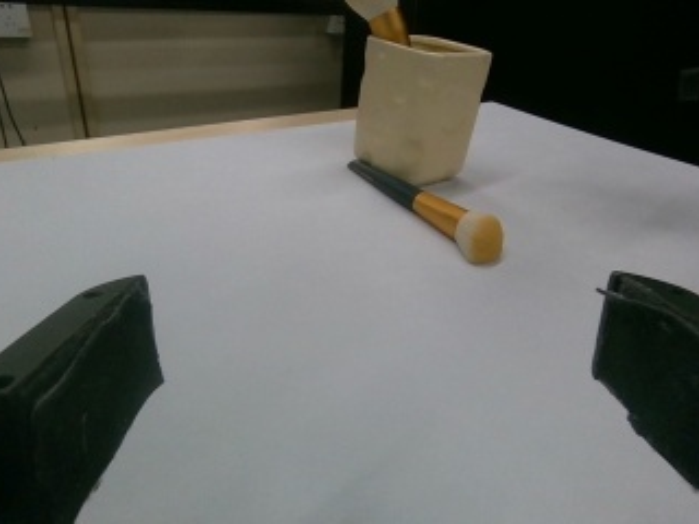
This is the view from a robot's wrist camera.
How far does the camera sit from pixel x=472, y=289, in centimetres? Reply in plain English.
Approximately 29.0 centimeters.
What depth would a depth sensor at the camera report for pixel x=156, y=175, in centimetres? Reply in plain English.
Its depth is about 37.1 centimeters.
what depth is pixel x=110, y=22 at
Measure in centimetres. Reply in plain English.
127.5 centimeters.
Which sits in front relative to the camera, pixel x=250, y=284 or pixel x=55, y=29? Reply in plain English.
Pixel x=250, y=284, it seems.
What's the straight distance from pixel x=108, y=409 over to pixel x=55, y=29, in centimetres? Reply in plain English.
Around 147.8 centimeters.
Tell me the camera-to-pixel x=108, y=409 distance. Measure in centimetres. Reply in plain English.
I'd say 7.4 centimeters.
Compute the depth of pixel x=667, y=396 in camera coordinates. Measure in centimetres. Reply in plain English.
About 7.9 centimeters from the camera.
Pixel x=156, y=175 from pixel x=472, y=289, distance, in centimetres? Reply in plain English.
25.7 centimeters or so.
